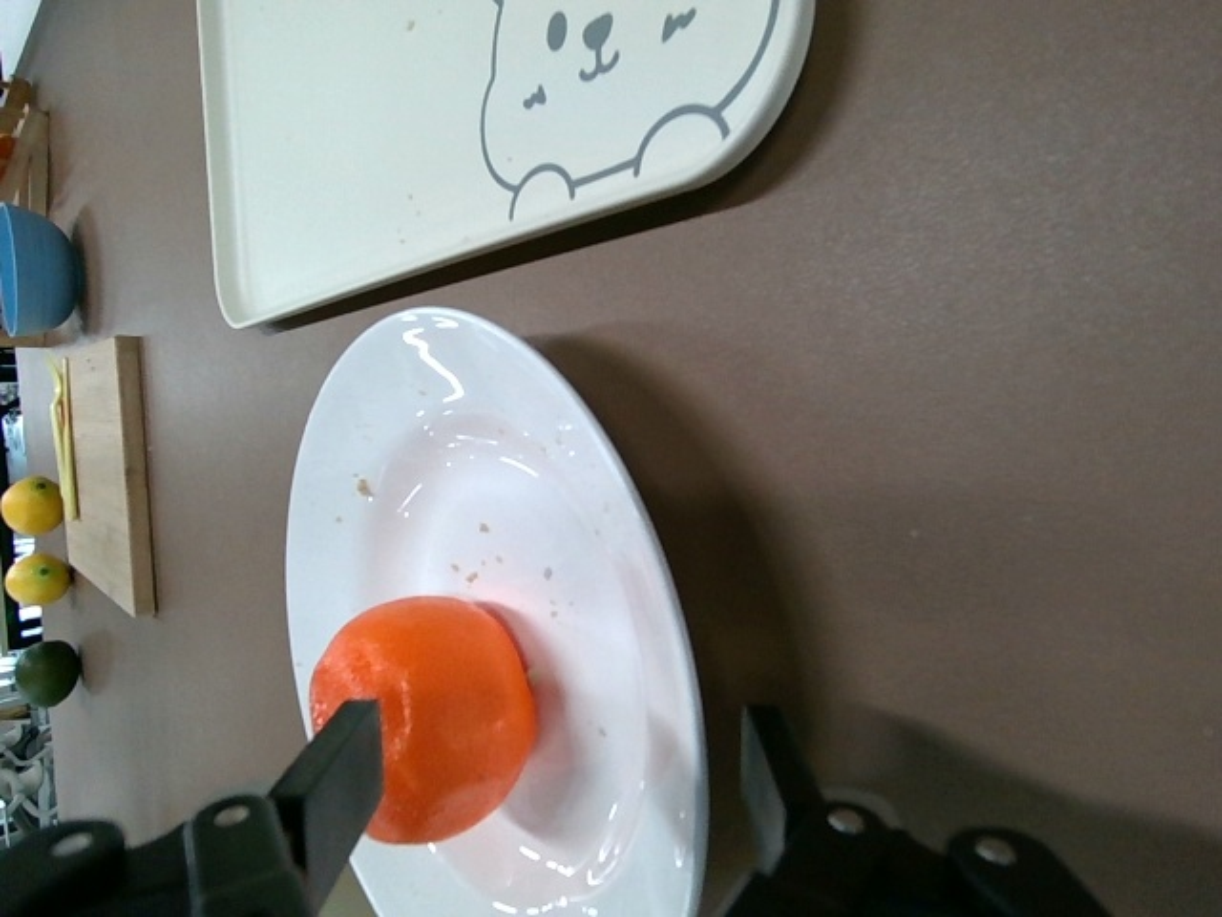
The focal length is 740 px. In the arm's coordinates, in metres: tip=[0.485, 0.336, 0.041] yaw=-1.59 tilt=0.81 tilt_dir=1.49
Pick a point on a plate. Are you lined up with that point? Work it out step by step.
Plate: pixel (478, 480)
Going straight down, the gripper lands at: (662, 692)
Offset right in the image: about -0.094 m
Offset up in the image: about 0.046 m
Image right, in the arm's axes = (cos(yaw), sin(yaw)) = (cos(-1.59), sin(-1.59)) = (-0.019, -1.000)
Image up, in the arm's axes = (-sin(yaw), cos(yaw)) = (1.000, -0.019)
Move = offset right * image right + offset up * image up = -0.094 * (-0.019, -1.000) + 0.046 * (1.000, -0.019) = (0.048, 0.093) m
Target = tip + move = (0.485, 0.336) + (0.048, 0.093) = (0.533, 0.429) m
Length of the move = sqrt(0.048^2 + 0.093^2) = 0.105 m
Lined up (within 0.02 m)? 0.105 >= 0.02, so no
